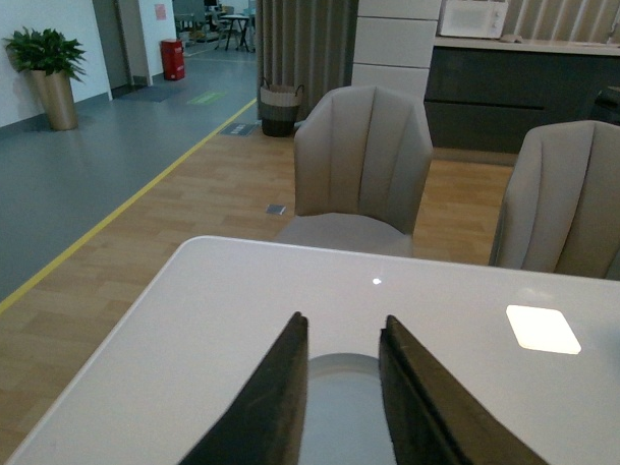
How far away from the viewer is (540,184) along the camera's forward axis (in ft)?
3.750

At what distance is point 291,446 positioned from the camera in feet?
0.235

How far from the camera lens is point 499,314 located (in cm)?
65.5

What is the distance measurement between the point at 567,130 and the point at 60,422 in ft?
4.268

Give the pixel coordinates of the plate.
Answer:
[340,399]

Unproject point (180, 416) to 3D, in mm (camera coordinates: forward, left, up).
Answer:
(467, 152, -216)

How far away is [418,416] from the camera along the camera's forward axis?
0.073 meters

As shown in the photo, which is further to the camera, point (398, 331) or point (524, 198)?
point (524, 198)

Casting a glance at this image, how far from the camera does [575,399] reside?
0.510 meters

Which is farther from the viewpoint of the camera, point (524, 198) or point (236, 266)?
point (524, 198)

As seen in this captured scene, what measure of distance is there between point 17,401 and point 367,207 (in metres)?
1.353

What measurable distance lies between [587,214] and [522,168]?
10.61 inches

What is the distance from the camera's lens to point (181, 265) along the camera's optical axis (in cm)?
74.6

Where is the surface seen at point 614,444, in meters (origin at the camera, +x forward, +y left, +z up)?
(0.456, -0.345, -0.240)

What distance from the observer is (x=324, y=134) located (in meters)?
1.345

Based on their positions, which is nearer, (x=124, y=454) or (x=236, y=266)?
(x=124, y=454)

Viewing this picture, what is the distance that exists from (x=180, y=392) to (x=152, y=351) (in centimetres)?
8.7

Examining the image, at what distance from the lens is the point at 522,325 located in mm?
634
